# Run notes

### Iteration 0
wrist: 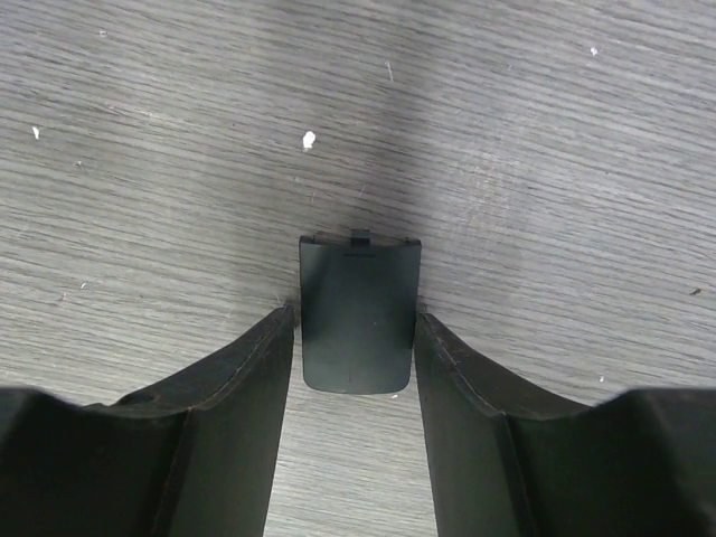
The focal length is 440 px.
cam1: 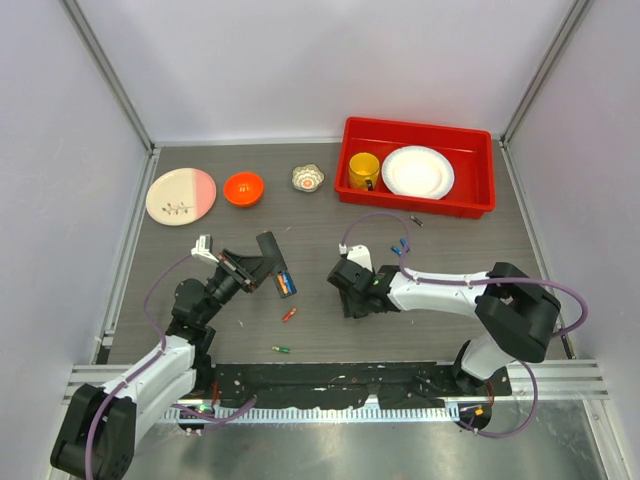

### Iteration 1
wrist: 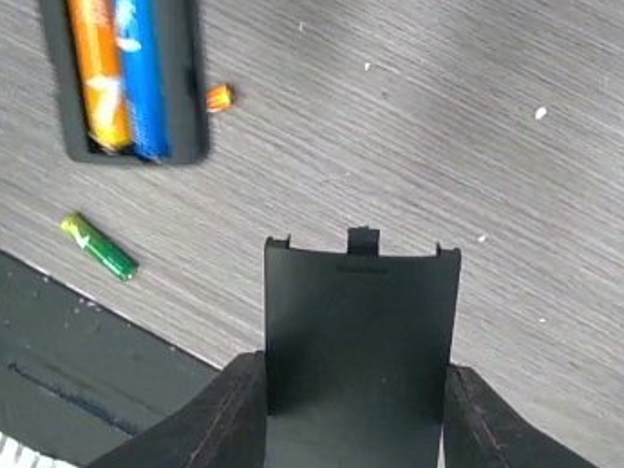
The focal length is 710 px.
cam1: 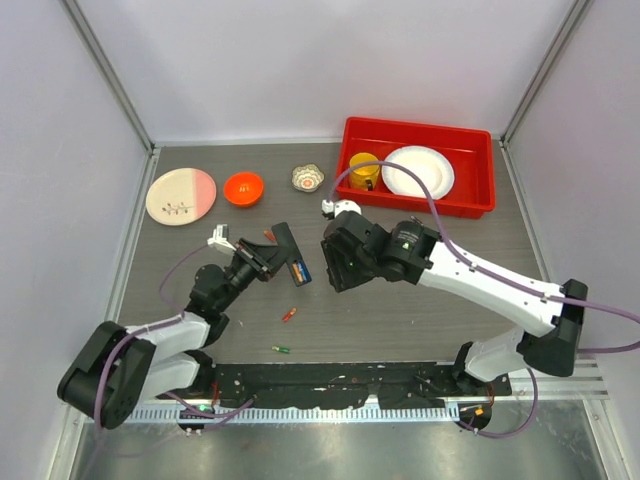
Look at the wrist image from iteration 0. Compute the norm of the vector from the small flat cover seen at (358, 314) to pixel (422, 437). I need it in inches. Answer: Around 2.5 inches.
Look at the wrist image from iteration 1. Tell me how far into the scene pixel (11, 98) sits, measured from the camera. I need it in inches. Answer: Roughly 14.5 inches.
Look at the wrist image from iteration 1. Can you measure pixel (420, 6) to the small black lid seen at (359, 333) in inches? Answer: Estimated: 8.3 inches.
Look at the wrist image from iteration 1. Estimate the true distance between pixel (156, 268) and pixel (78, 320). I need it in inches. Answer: About 2.2 inches.
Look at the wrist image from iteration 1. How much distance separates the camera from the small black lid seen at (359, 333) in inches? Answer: Roughly 5.5 inches.
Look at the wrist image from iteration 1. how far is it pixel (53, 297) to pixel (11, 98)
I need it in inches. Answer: About 4.1 inches apart.
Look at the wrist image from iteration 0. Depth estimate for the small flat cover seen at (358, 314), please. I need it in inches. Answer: Depth: 5.6 inches.
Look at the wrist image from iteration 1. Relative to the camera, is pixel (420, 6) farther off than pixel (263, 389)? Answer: Yes.
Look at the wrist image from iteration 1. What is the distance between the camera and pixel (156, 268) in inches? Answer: 14.6 inches, roughly.
